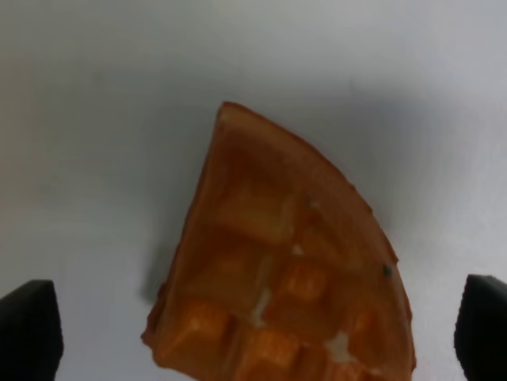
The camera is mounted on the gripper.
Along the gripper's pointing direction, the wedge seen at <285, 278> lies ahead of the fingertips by 9 mm.
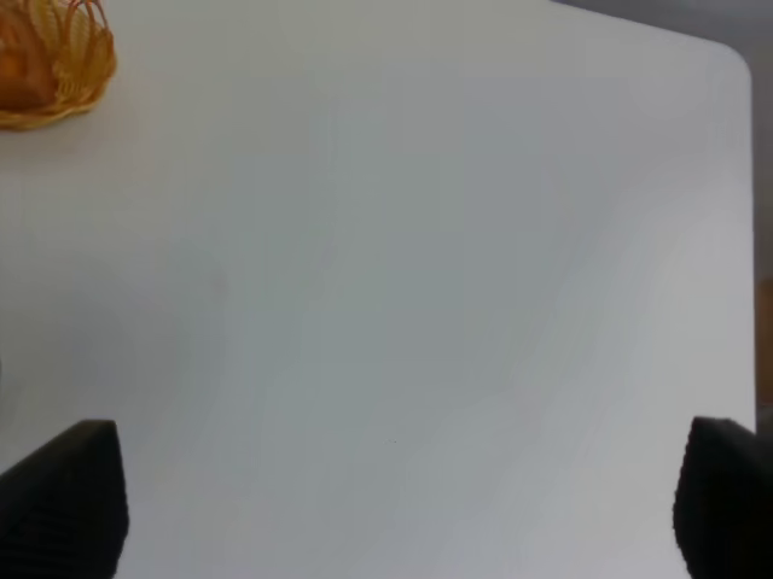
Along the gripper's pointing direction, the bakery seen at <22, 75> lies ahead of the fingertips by 374 mm.
